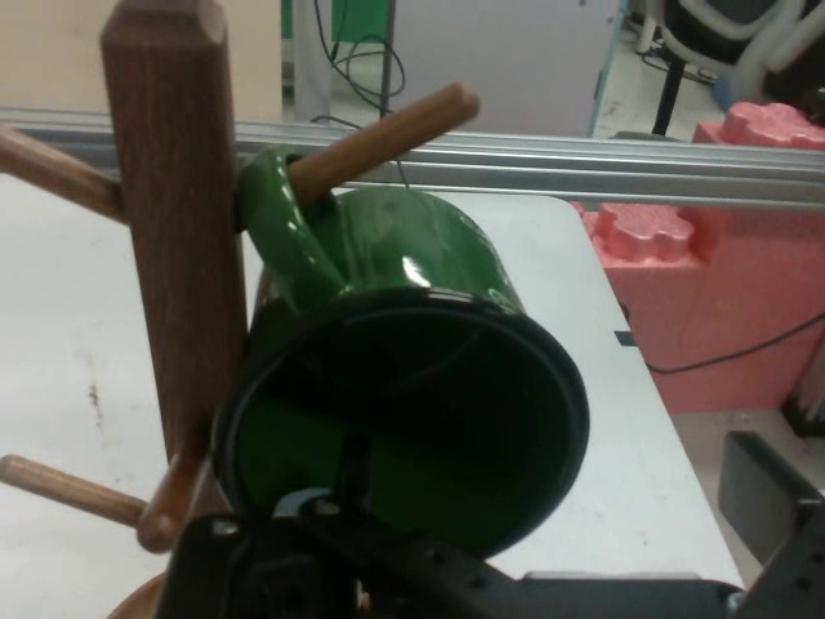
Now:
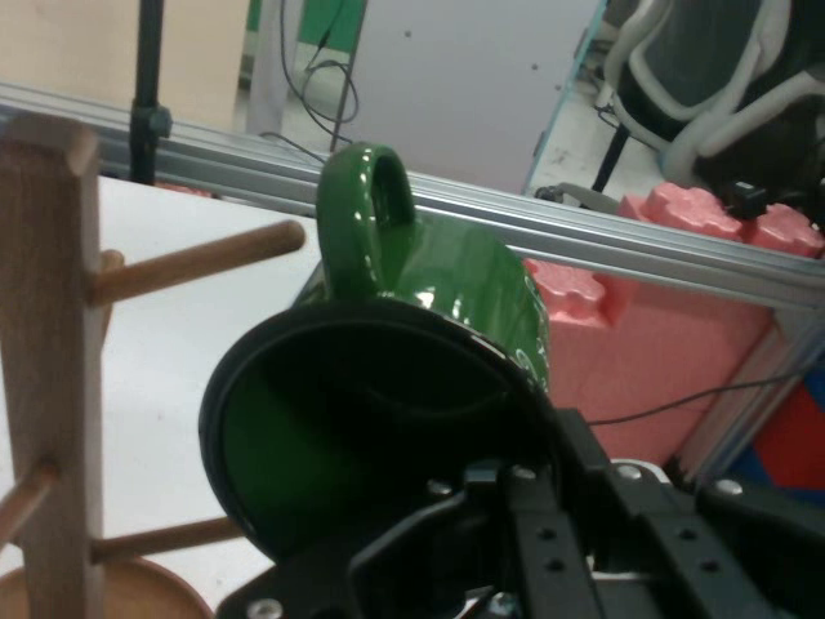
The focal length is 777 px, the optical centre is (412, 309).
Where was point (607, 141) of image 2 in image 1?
[660, 83]
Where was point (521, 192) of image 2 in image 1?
[590, 136]
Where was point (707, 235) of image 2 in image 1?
[797, 148]
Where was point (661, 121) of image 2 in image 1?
[720, 45]
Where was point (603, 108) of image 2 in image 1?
[647, 53]
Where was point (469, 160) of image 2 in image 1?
[527, 115]
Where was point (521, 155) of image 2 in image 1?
[581, 100]
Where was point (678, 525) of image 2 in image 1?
on the gripper
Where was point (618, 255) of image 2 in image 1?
[705, 184]
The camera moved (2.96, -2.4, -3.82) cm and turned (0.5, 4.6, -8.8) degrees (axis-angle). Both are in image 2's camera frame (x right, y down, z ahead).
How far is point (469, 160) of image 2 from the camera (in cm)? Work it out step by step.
Match in image 1: (527, 115)
Lens distortion: small
Corrected for the turn = (527, 115) rotated by (-0.5, -4.6, 8.8) degrees = (491, 139)
Shift in x = 491 - 469 = 22 px
Pixels from centre = 491 - 412 = 79 px
Depth = (focal length * move right - pixels from centre * move ahead) / shift = (777 * 2.96 - 79 * (-3.82)) / 22 = (2299.92 - (-301.78)) / 22 = 2601.7 / 22 = 118.3 cm
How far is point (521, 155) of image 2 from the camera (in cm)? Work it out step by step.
Match in image 1: (581, 100)
Lens distortion: small
Corrected for the turn = (581, 100) rotated by (-0.5, -4.6, 8.8) degrees = (545, 133)
Shift in x = 545 - 521 = 24 px
Pixels from centre = 545 - 412 = 133 px
Depth = (focal length * move right - pixels from centre * move ahead) / shift = (777 * 2.96 - 133 * (-3.82)) / 24 = (2299.92 - (-508.06)) / 24 = 2807.98 / 24 = 117.0 cm
